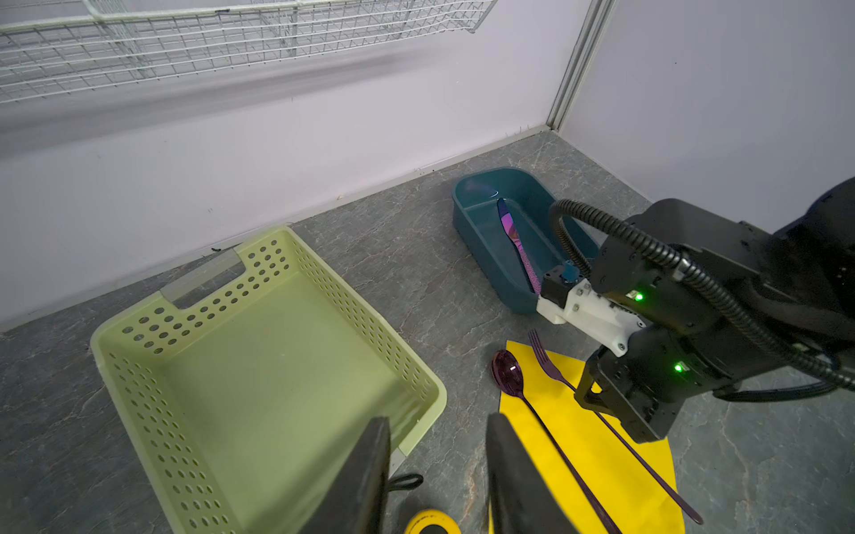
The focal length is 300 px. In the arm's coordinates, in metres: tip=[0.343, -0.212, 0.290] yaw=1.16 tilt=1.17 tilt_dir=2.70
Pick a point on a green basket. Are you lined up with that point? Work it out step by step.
Green basket: pixel (148, 406)
Going straight down, the gripper lands at: (410, 505)
Offset right in the picture ≈ -0.257 m
Offset up in the picture ≈ 0.070 m
Picture right, in the arm's axes = (cos(yaw), sin(yaw)) = (cos(1.16), sin(1.16)) = (0.399, 0.917)
Picture up, in the arm's axes = (-sin(yaw), cos(yaw)) = (-0.917, 0.399)
Move = offset right * picture right + offset up * picture up = -0.257 * (0.399, 0.917) + 0.070 * (-0.917, 0.399) = (-0.167, -0.208) m
Target = tip + move = (0.343, -0.212) + (-0.167, -0.208) = (0.176, -0.420) m
Length of the move = sqrt((-0.167)^2 + (-0.208)^2) = 0.267 m
Lined up (within 0.02 m)? 0.267 >= 0.02, so no
